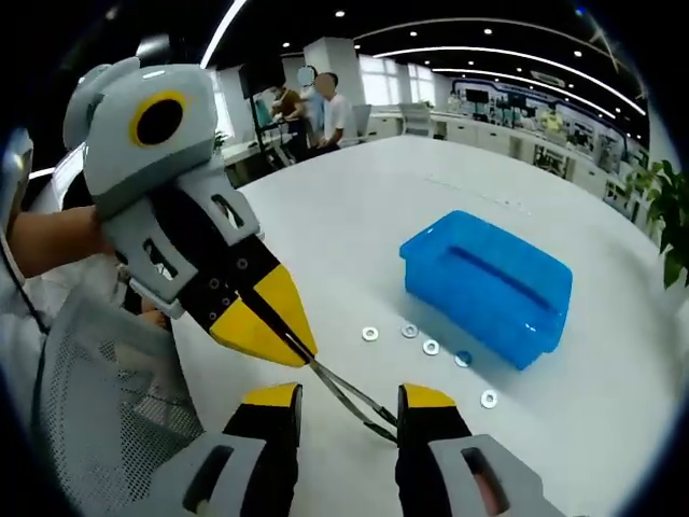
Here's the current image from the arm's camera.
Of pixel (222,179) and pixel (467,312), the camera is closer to pixel (222,179).
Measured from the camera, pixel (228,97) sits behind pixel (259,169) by 442 mm.
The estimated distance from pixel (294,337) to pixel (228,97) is 4267 mm.
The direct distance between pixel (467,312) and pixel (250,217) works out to 185 mm.
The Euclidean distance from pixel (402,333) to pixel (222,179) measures 192 mm.
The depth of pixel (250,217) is 113 mm.
